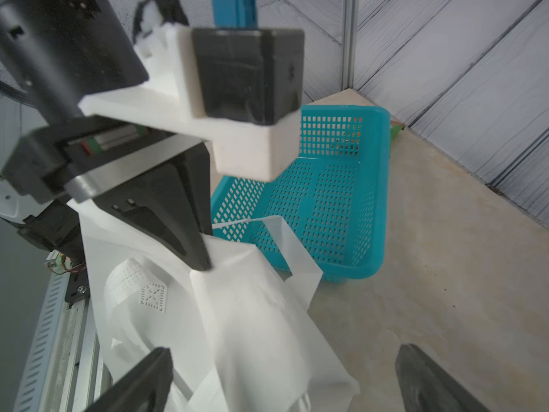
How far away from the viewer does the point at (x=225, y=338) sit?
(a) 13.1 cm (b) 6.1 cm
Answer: a
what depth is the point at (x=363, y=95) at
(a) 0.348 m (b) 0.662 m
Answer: b
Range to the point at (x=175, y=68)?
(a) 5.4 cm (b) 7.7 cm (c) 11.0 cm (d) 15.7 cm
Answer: b
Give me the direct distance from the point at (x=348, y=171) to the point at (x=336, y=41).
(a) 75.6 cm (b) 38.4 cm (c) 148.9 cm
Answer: b
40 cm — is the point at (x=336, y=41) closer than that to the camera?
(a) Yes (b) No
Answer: b
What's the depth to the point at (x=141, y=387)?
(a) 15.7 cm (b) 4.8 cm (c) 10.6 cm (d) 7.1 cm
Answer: d
